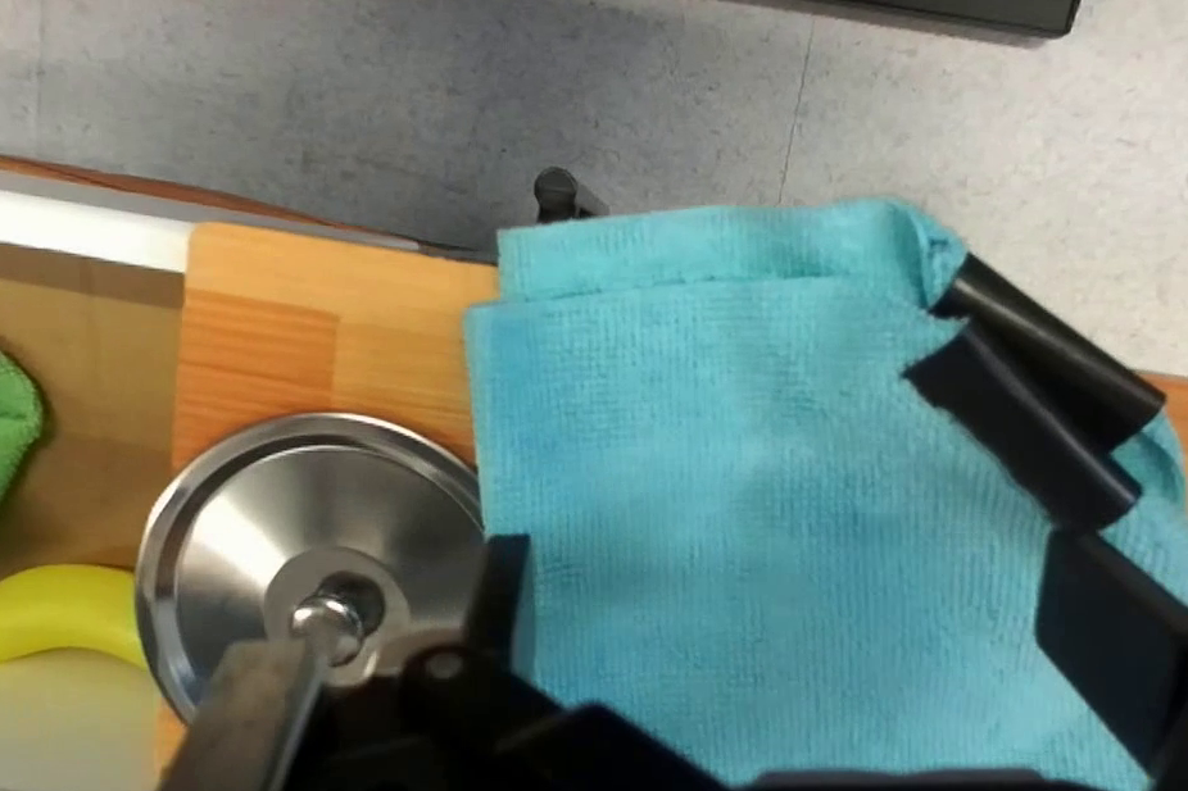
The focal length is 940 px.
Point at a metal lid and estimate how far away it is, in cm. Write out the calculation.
Location: (311, 533)
Edges: (137, 589), (479, 515)
Size in pixels = √((479 − 137)² + (589 − 515)²) = 350 px
True size ≈ 8.8 cm
Distance = focal length × true size / size in pixels = 940 × 8.8 / 350 = 23.6 cm
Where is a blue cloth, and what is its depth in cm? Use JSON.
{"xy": [772, 517], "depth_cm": 22.2}
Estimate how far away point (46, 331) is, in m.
0.32
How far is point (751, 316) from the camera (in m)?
0.22
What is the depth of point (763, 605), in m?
0.22
